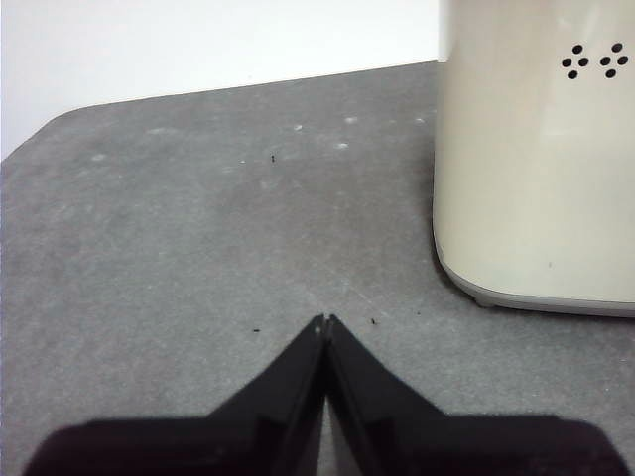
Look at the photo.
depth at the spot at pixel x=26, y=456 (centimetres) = 22.4
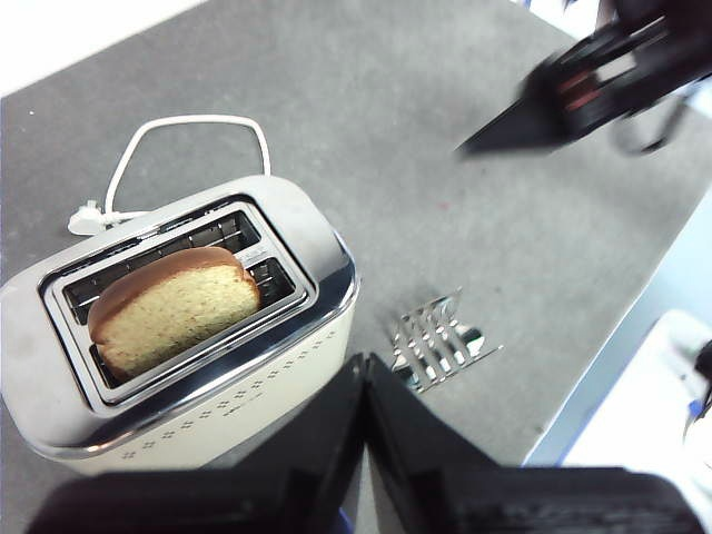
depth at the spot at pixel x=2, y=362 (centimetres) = 32.4
